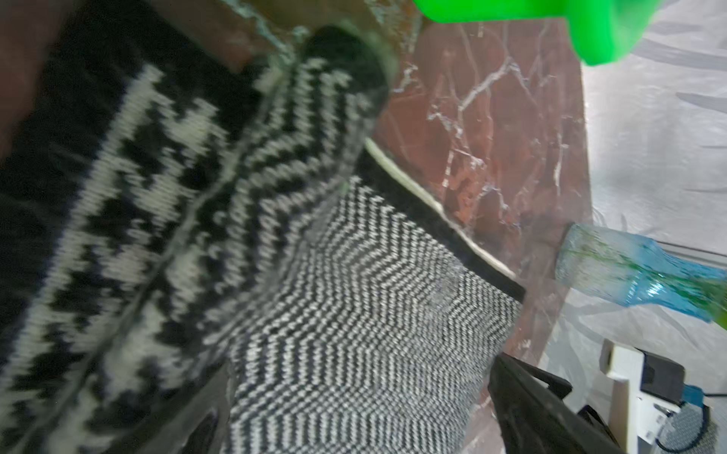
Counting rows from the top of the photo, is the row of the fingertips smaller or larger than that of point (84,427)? The row number is smaller for the fingertips.
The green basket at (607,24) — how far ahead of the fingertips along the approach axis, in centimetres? That'd be 4.5 cm.
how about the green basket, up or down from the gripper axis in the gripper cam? The answer is up.
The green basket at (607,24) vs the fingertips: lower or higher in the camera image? The green basket at (607,24) is higher in the camera image.
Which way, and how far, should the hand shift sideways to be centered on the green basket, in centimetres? 8.5 cm to the right, approximately.
